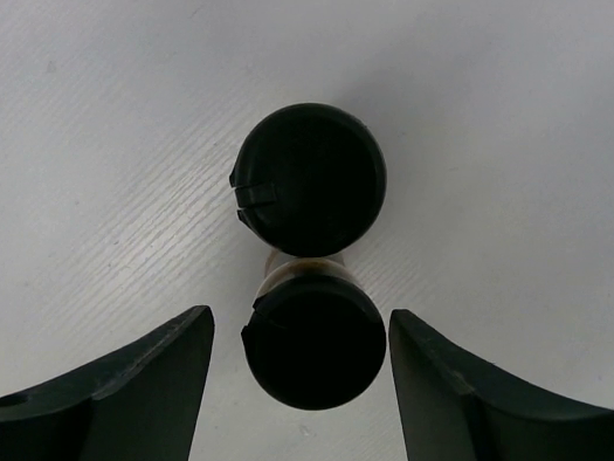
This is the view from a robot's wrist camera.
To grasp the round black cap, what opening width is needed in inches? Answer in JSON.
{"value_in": 1.5}

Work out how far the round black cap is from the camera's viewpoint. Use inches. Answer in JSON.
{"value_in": 5.0}

